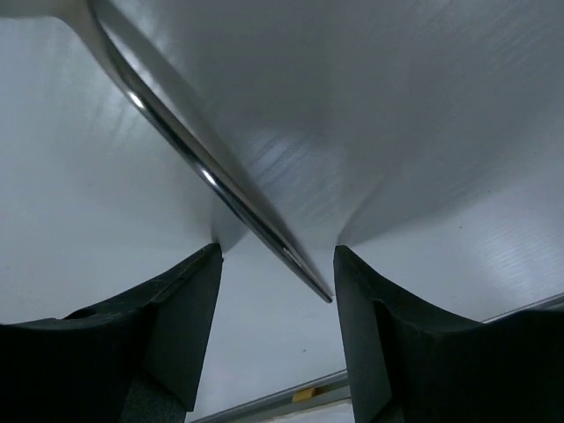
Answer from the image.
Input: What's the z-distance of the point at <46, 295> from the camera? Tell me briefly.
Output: The distance from the camera to the point at <46, 295> is 18.0cm.
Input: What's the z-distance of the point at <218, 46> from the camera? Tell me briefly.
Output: The distance from the camera to the point at <218, 46> is 8.4cm.
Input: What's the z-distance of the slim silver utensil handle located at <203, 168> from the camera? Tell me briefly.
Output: The distance from the camera to the slim silver utensil handle located at <203, 168> is 11.4cm.
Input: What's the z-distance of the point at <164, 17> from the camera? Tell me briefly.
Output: The distance from the camera to the point at <164, 17> is 7.9cm.
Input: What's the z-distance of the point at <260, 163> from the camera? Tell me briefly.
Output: The distance from the camera to the point at <260, 163> is 11.4cm.
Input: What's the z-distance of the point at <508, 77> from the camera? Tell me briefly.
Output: The distance from the camera to the point at <508, 77> is 9.2cm.
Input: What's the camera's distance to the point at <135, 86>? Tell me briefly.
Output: The point at <135, 86> lies at roughly 9.1cm from the camera.
